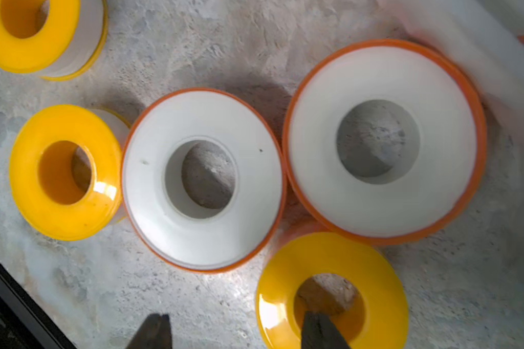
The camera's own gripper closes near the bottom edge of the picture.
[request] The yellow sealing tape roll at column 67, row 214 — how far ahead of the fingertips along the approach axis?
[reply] 60 millimetres
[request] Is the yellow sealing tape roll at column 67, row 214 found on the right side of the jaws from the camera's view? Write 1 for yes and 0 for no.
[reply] 0
